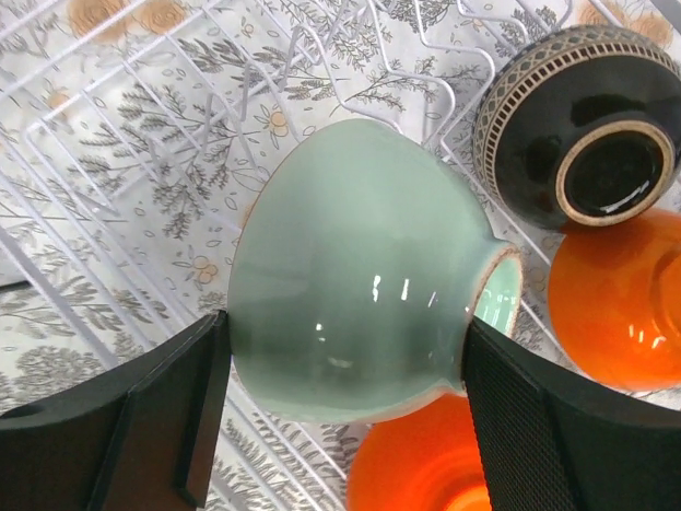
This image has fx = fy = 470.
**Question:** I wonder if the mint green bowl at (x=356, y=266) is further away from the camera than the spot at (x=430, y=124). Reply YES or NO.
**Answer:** NO

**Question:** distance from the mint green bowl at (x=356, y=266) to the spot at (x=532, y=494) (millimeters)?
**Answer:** 70 mm

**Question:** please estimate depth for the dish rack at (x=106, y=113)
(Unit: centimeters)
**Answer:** 30.4 cm

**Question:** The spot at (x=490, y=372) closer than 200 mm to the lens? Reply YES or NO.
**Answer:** YES

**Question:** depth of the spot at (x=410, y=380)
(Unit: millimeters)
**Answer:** 136 mm

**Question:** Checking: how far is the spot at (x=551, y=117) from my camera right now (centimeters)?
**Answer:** 21.7 cm

